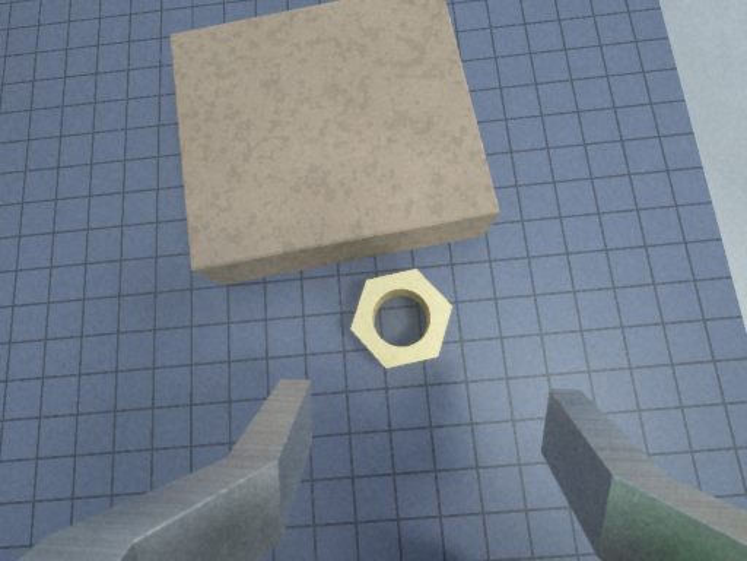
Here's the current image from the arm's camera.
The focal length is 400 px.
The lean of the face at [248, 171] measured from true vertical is 90°.
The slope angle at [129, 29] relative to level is 0°.
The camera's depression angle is 79°.
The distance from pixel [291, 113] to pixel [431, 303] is 3.4 in.
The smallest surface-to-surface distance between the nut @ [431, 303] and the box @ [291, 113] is 0.5 in.
